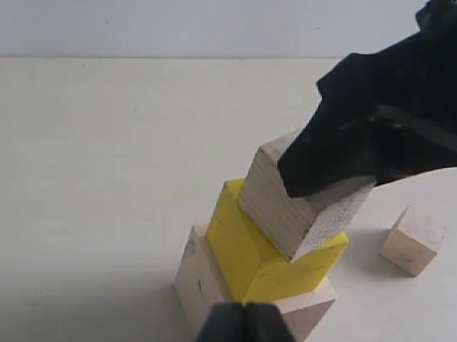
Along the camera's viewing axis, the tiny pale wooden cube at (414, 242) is 51 centimeters out.
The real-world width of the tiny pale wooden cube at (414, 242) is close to 4 centimeters.
